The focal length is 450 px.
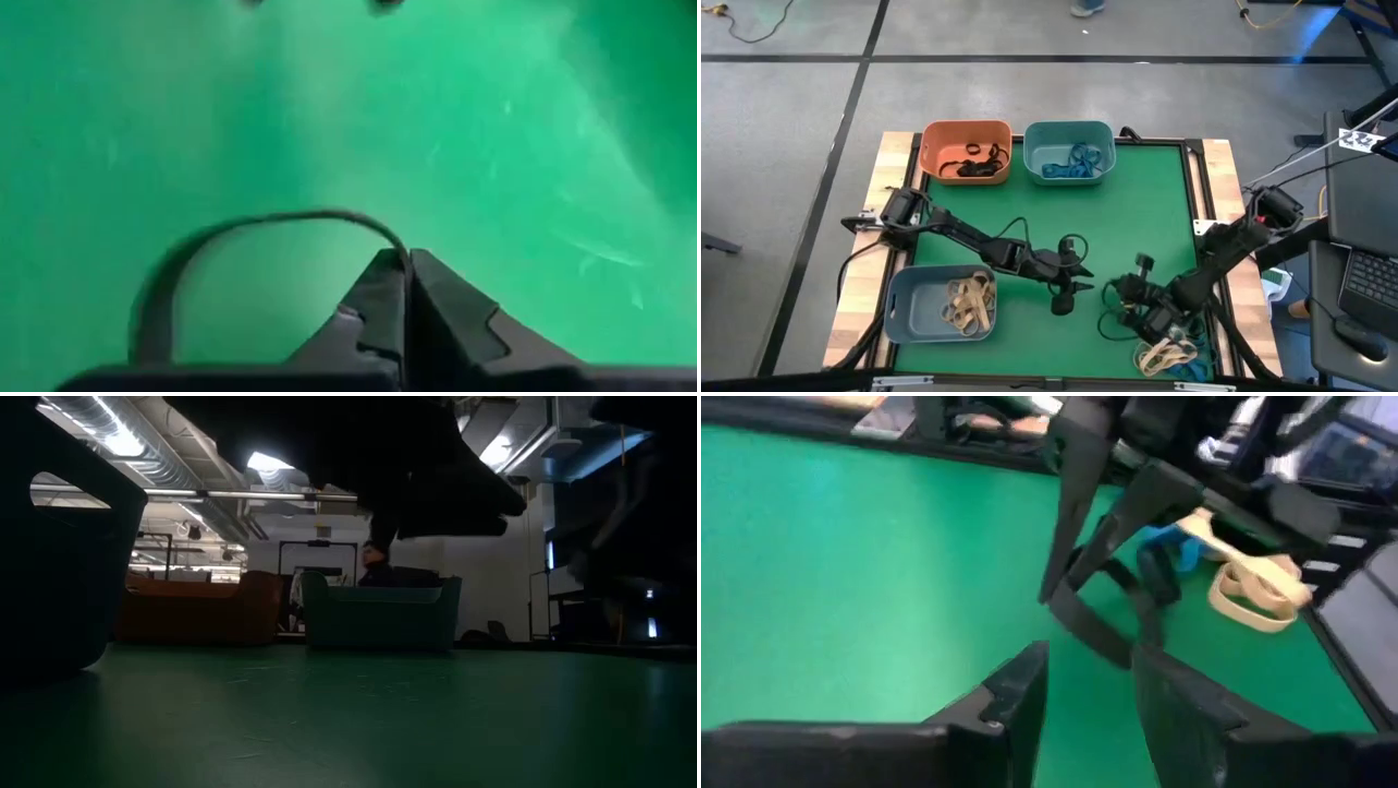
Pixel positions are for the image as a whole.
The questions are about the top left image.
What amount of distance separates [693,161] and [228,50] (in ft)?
0.83

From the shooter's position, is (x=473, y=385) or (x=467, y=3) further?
(x=467, y=3)

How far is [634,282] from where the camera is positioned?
20.3 cm

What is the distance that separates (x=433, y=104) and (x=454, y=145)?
24 mm

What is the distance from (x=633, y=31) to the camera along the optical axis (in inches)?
10.74

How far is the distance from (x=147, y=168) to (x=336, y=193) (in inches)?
3.08

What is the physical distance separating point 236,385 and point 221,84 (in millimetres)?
192

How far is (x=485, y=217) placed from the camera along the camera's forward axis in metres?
0.20

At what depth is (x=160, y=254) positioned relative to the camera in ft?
0.57

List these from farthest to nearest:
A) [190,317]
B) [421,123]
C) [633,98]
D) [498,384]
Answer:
[633,98] > [421,123] > [190,317] > [498,384]

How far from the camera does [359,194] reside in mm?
198

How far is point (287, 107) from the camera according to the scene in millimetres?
209

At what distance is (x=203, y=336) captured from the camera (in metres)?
0.17

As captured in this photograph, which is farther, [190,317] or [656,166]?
[656,166]

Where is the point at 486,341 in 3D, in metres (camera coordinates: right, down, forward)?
(0.020, 0.021, 0.063)

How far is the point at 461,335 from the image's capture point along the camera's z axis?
0.221 ft

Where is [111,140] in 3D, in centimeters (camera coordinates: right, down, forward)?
(-9.8, -2.3, 18.9)
